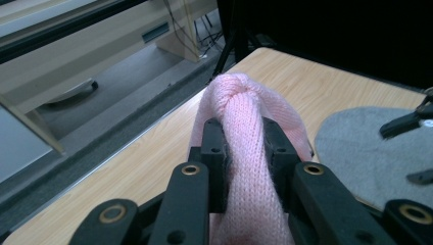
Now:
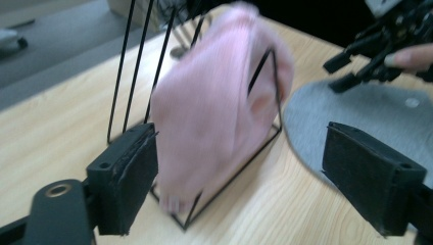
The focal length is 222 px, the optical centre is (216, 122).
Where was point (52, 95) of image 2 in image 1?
[147, 137]
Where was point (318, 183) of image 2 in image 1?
hidden
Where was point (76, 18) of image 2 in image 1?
[131, 59]
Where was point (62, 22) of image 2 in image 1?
[121, 64]
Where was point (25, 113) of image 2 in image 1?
[134, 152]
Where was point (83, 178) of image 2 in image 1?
hidden
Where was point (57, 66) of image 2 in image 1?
[121, 101]
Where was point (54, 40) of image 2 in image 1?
[117, 79]
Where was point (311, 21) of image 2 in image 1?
[343, 36]
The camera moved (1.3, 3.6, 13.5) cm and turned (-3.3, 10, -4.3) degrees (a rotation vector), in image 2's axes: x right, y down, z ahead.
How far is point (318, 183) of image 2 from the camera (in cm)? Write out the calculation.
Same point in image 1: hidden, so can't triangulate
Estimated depth ≈ 27.8 cm
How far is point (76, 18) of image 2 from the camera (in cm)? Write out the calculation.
Same point in image 1: (131, 59)
Lens distortion: small
Without the rotation = (131, 59) rotated by (3.3, -10, 4.3) degrees = (87, 30)
Shift in y = 30 - 18 = 12 px
Pixels from centre = 30 - 122 = -92 px
Depth = (focal length · move down - pixels from centre · move ahead) / shift = (222 · 3.6 - (-92) · 13.5) / 12 = (799.2 - (-1242)) / 12 = 2041.2 / 12 = 170.1 cm
